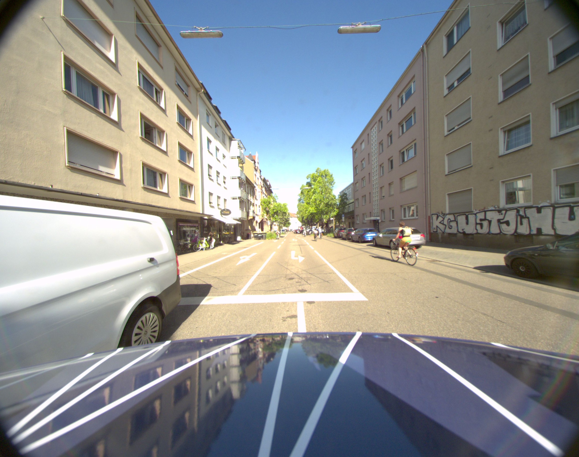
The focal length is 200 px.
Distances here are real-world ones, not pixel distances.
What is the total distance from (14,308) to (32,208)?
27.0 feet

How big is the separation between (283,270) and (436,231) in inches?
533

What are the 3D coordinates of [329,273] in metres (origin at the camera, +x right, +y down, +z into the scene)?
(1.44, 1.55, 7.45)

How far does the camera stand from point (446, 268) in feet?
25.5

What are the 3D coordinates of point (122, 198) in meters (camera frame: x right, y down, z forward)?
(-8.21, -1.60, 9.89)

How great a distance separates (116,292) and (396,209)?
23304 mm

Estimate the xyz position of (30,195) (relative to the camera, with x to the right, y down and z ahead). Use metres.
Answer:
(-7.51, -1.01, 5.88)

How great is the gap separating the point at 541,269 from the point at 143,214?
1599 cm

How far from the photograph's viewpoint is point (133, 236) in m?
2.61

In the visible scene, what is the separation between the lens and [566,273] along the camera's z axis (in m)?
4.89

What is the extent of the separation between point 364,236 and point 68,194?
63.0ft

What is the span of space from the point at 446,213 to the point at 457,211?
906 mm

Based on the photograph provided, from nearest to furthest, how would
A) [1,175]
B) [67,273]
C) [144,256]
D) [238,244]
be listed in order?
[67,273], [144,256], [1,175], [238,244]

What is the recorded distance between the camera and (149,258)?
2818 mm

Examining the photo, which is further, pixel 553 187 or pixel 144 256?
pixel 553 187

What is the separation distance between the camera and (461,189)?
42.8ft

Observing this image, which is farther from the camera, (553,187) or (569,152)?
(553,187)

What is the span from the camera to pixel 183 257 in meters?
13.5

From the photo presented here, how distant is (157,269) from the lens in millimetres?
2889

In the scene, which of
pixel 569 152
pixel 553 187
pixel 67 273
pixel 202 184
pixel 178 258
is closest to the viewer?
pixel 67 273

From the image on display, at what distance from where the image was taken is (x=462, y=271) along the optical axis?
289 inches

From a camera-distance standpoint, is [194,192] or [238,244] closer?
[194,192]

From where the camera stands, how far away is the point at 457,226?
13667 millimetres
